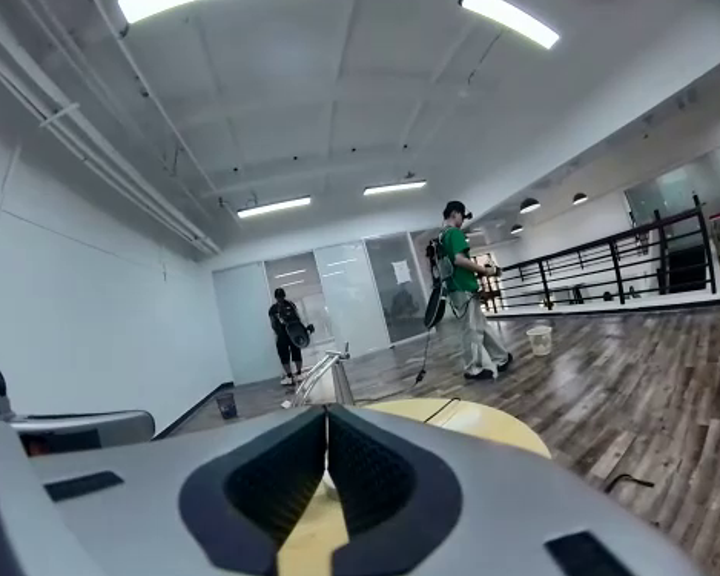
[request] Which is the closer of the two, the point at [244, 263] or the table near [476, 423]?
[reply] That's the table near [476, 423].
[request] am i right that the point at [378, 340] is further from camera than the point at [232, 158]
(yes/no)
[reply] Yes
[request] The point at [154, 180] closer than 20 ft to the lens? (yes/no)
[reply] Yes
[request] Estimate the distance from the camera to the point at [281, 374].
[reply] It's about 14.6 ft away.
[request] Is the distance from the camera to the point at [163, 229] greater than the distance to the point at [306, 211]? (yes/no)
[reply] No
